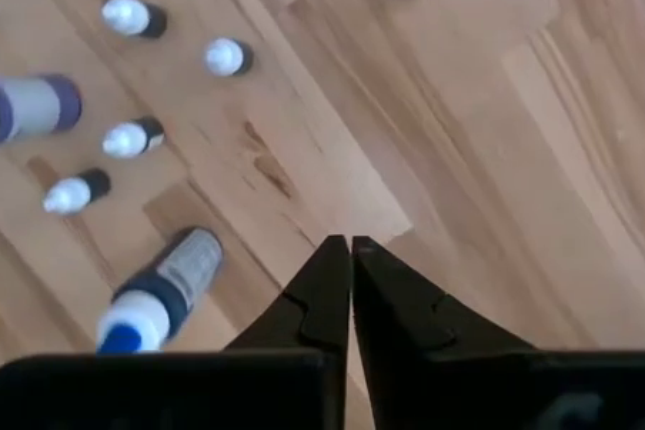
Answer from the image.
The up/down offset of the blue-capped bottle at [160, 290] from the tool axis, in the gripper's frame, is seven centimetres down.
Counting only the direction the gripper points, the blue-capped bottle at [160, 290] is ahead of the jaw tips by nine centimetres.
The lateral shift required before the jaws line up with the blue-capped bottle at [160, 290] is eight centimetres left.
